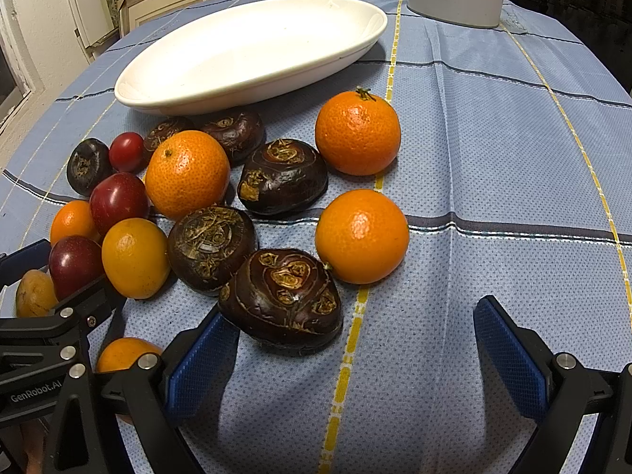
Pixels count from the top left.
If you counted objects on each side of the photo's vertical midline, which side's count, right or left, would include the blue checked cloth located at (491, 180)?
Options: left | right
right
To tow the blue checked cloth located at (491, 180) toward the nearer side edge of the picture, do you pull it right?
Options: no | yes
yes
